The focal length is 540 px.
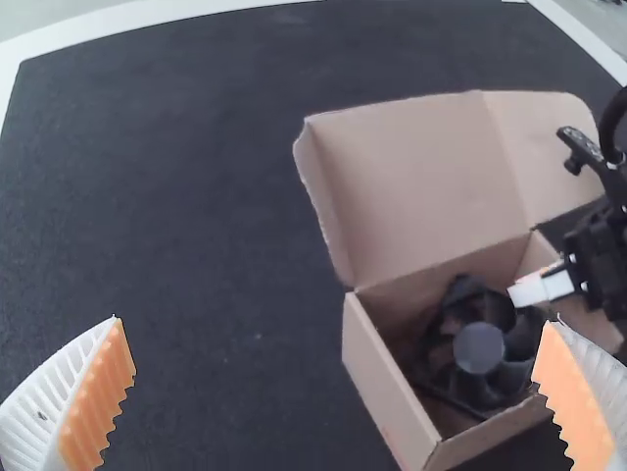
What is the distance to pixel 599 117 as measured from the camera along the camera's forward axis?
73.0 centimetres

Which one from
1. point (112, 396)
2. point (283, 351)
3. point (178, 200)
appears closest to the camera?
point (112, 396)

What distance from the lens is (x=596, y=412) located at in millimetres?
91

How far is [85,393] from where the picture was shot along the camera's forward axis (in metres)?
0.096

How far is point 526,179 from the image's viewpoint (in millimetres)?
400

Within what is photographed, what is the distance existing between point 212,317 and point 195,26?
0.568 metres

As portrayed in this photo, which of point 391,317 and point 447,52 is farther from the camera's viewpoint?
point 447,52

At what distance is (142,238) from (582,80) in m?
0.737

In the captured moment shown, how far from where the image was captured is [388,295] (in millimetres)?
384

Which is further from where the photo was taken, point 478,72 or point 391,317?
point 478,72

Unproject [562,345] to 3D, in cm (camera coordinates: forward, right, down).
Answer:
(11.4, 5.2, 2.3)

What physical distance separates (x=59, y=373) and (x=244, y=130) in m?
0.553

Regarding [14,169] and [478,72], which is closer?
[14,169]

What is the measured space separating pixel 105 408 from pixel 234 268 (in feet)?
1.279

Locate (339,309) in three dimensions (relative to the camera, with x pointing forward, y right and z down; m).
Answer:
(0.472, 0.001, 0.056)

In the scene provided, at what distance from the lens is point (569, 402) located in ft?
0.346

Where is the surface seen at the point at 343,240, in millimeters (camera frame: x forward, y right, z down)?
(357, 4, -3)

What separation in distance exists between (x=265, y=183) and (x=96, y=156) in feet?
0.707

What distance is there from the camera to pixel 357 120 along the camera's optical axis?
1.165 feet

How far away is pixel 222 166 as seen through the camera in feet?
1.904

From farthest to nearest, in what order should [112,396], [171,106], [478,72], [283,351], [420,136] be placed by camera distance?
1. [478,72]
2. [171,106]
3. [283,351]
4. [420,136]
5. [112,396]

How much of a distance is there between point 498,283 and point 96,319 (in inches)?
14.02

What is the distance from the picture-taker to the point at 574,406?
102 mm
